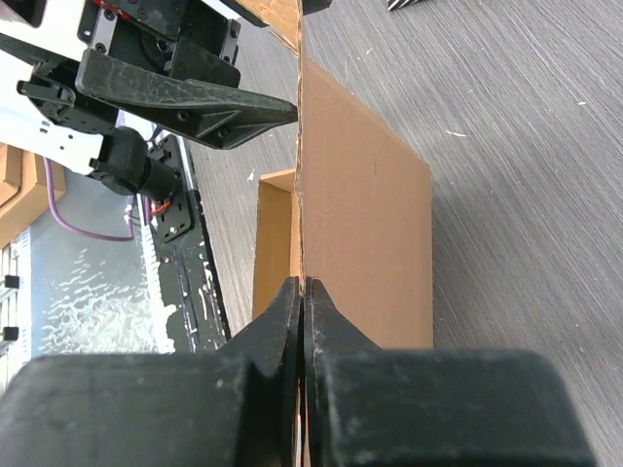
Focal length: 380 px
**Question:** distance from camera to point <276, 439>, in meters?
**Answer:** I'd say 0.065 m.

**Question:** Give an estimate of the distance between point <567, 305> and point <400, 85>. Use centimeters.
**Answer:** Roughly 32.2 cm.

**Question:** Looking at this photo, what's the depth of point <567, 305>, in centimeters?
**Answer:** About 35.6 cm from the camera.

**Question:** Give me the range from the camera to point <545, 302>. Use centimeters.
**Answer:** Looks like 36.4 cm.

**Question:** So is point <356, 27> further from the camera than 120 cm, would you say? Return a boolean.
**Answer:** false

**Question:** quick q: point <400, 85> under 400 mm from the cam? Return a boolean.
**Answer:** false

